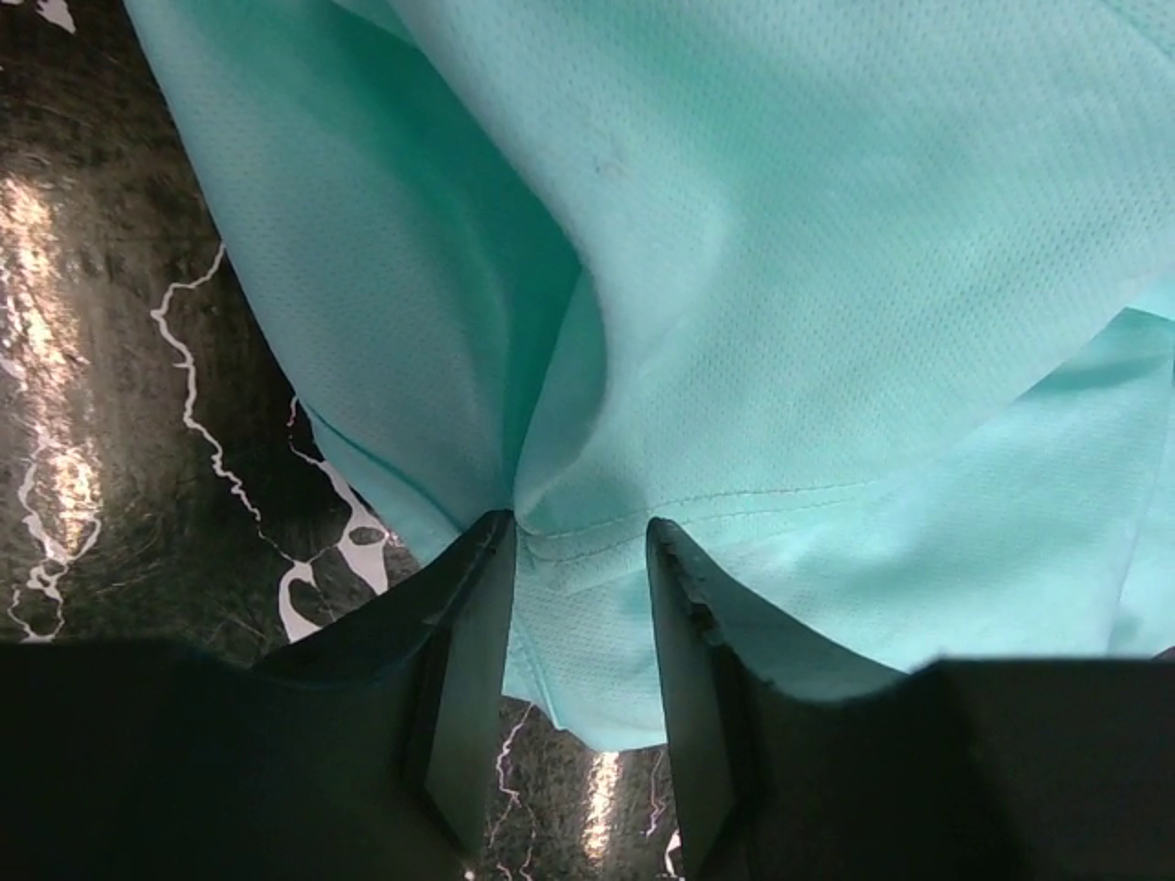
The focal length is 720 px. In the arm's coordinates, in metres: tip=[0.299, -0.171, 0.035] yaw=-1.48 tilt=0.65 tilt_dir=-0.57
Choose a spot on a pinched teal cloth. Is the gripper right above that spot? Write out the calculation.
Pinched teal cloth: at (801, 279)
Spot straight below the gripper: (581, 540)
Error right in the image ≈ 0.030 m
Error up in the image ≈ 0.055 m
Image right, in the arm's axes = (cos(yaw), sin(yaw)) = (cos(-1.48), sin(-1.48)) = (0.091, -0.996)
Image up, in the arm's axes = (-sin(yaw), cos(yaw)) = (0.996, 0.091)
Move = error right × image right + error up × image up = 0.030 × (0.091, -0.996) + 0.055 × (0.996, 0.091) = (0.058, -0.025) m
New position = tip + move = (0.299, -0.171) + (0.058, -0.025) = (0.357, -0.196) m
Length of the move = √(0.058² + (-0.025)²) = 0.063 m
Lined up (within 0.02 m)? 0.063 ≥ 0.02, so no
